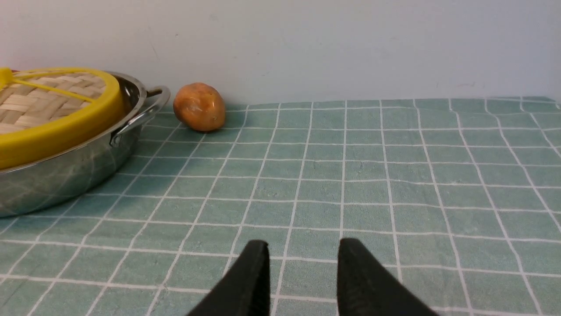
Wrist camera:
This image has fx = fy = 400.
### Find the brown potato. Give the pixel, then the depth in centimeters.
(199, 106), 50.4 centimeters

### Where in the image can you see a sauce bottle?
No sauce bottle in this image

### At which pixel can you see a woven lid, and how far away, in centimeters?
(48, 105), 40.1 centimeters

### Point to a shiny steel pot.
(66, 175)

